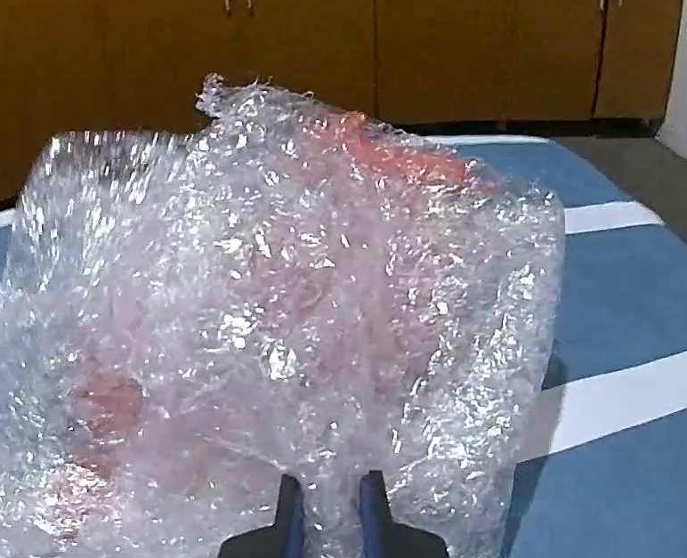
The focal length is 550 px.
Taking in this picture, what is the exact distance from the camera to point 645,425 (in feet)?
0.59

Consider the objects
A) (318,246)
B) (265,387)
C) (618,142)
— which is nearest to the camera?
(265,387)

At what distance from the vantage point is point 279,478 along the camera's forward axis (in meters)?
0.11

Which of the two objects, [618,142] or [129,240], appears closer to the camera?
[129,240]

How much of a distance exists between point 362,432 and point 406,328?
0.098 feet

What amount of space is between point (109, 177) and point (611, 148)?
1943mm

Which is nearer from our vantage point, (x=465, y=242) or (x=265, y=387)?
(x=265, y=387)

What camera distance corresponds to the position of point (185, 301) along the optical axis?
0.431 feet

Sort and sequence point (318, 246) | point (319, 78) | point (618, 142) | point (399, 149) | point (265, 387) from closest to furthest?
1. point (265, 387)
2. point (318, 246)
3. point (399, 149)
4. point (319, 78)
5. point (618, 142)

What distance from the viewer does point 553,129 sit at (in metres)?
1.83

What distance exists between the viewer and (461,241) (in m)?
0.16

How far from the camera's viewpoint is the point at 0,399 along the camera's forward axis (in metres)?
0.14

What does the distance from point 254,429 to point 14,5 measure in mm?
1575

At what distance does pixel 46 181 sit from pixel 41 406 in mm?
92

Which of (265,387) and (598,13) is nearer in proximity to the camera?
(265,387)

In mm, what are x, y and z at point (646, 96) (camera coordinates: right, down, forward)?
(1123, -721, 1748)

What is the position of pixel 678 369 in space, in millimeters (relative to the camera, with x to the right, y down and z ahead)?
(146, 34, 203)

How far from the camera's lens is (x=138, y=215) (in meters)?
0.15

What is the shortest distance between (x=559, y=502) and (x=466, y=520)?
0.06 metres

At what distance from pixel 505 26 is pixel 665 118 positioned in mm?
809

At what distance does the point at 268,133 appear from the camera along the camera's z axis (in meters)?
0.17

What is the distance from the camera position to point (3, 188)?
4.683 ft

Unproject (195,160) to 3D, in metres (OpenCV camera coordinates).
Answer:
(-0.045, -0.037, 0.161)
